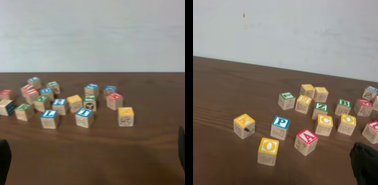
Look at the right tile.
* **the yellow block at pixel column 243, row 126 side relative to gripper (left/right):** left
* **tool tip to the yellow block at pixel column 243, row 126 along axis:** 6.9 inches
